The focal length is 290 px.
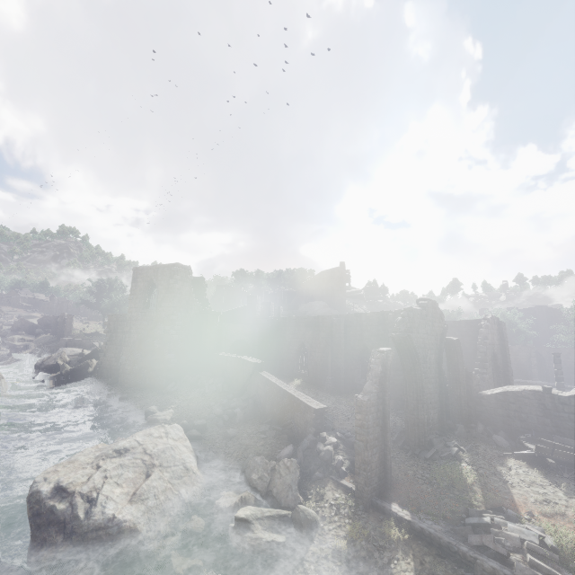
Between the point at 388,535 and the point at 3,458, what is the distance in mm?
20974

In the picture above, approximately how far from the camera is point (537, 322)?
4931 centimetres

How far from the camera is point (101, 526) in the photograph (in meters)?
8.88

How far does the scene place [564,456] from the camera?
12.8 metres

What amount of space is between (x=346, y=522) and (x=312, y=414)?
5048 millimetres

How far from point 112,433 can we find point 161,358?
751 centimetres

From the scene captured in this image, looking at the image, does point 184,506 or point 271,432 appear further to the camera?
point 271,432

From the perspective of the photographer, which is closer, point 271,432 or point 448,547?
point 448,547

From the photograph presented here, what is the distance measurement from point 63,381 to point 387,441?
105 feet

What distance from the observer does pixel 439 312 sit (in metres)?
17.2

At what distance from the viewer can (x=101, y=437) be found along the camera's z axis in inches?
715

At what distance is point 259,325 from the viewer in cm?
3378

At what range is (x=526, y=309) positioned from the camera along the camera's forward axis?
50844mm

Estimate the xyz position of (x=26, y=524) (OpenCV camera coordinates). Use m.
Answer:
(-10.49, 9.51, 11.55)

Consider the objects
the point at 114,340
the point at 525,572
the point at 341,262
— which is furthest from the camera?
the point at 341,262

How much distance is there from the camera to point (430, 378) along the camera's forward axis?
15.4m

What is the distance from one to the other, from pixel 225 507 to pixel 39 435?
53.3ft

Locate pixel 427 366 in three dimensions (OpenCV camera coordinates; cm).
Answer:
(745, 419, 1533)

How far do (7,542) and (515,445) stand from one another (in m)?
22.6

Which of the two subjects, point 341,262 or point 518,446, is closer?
point 518,446

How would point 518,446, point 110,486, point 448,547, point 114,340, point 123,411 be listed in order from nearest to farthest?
point 448,547 < point 110,486 < point 518,446 < point 123,411 < point 114,340

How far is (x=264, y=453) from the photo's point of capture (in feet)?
48.6

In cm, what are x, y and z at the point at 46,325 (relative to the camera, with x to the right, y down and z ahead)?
(-5184, 821, 6178)
